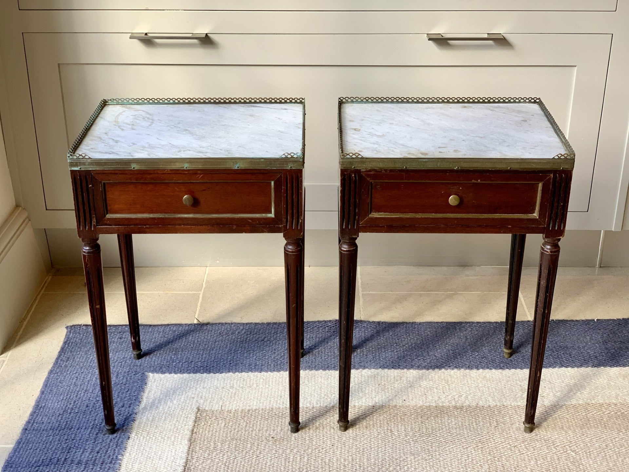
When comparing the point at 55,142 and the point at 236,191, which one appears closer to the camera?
the point at 236,191

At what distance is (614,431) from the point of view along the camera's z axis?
1.63m

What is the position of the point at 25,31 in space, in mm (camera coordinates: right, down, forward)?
(-831, -588, 1950)

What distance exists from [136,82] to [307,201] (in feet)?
2.07

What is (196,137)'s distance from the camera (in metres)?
1.47

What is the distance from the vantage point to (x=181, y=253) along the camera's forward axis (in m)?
2.35

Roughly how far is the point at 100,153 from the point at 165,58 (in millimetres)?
707

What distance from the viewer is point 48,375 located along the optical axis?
6.01ft

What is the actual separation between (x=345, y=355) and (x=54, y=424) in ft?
2.42

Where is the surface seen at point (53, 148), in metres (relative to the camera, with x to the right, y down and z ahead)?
(-0.81, -0.27, 2.11)

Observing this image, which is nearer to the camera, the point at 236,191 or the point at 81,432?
the point at 236,191

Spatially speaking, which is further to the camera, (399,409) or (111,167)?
(399,409)

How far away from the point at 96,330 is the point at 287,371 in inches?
21.5

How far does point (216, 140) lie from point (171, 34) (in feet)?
2.14

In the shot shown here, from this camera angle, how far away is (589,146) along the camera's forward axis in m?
2.09

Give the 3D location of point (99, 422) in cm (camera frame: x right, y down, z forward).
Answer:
(-53, 46, 167)

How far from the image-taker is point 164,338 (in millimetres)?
1990

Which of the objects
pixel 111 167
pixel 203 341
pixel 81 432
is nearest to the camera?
pixel 111 167

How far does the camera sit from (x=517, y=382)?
180cm

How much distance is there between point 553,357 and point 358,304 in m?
0.60

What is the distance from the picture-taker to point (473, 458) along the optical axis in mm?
1559

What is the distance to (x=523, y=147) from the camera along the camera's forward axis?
1.41 metres

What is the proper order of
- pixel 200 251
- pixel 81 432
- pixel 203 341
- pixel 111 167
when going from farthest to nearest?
pixel 200 251 > pixel 203 341 > pixel 81 432 > pixel 111 167
